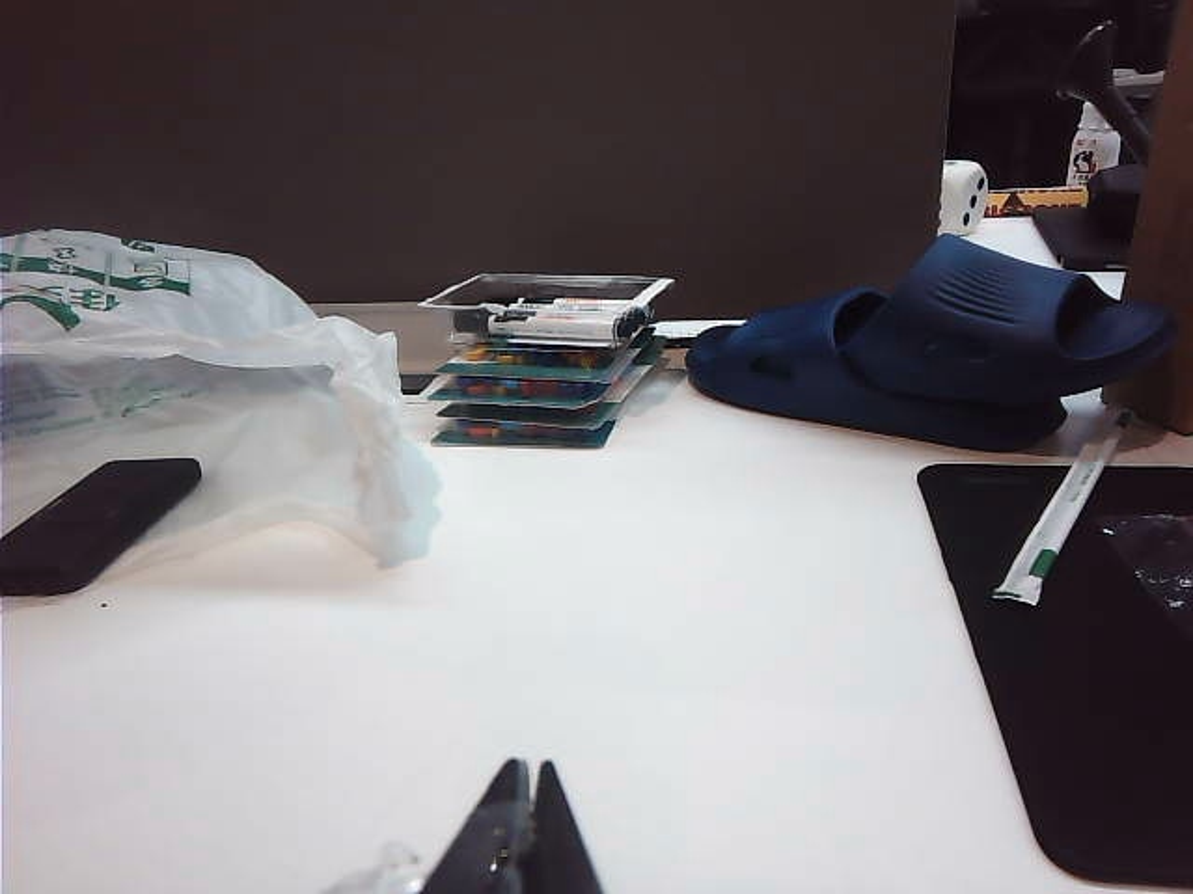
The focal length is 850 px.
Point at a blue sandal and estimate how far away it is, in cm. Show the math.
Position in the image: (992, 326)
Edge pixels: (990, 402), (1032, 264)
Span in pixels = √((1032 - 990)² + (402 - 264)²) = 144 px
Real span ≈ 9.3 cm
Distance from the camera = focal length · real span / span in pixels = 850 · 9.3 / 144 = 54.9 cm
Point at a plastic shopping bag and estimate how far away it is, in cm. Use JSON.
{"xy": [146, 349], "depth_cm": 45.1}
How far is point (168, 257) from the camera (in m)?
0.597
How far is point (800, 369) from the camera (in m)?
0.590
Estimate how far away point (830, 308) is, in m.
0.598
